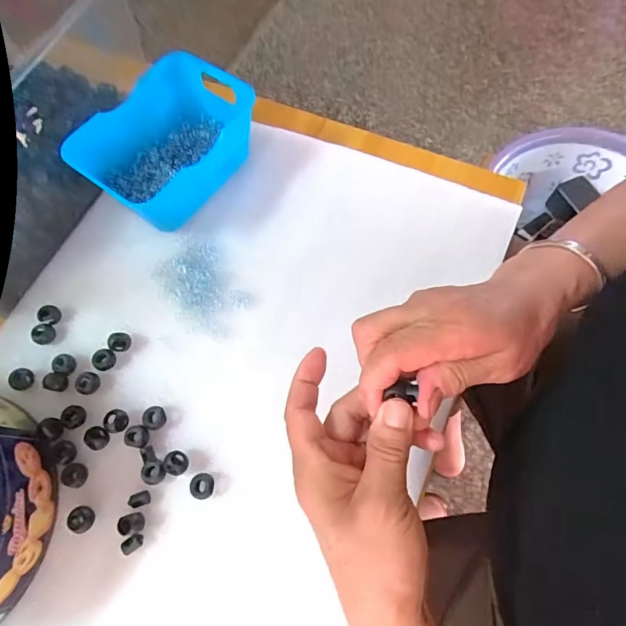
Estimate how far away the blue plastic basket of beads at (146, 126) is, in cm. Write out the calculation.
Edge pixels: (111, 195), (232, 75)
Physical span ≈ 15.7 cm
Span in the image = √((232 − 111)² + (195 − 75)²) = 170 px
Focal length ≈ 440 px
Distance = focal length × physical span / span in the image = 440 × 15.7 / 170 = 40.6 cm
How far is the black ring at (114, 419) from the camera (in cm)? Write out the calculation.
Edge pixels: (102, 421), (129, 421)
Physical span ≈ 2.0 cm
Span in the image = 129 − 102 = 27 px
Distance = focal length × physical span / span in the image = 440 × 2.0 / 27 = 32.6 cm
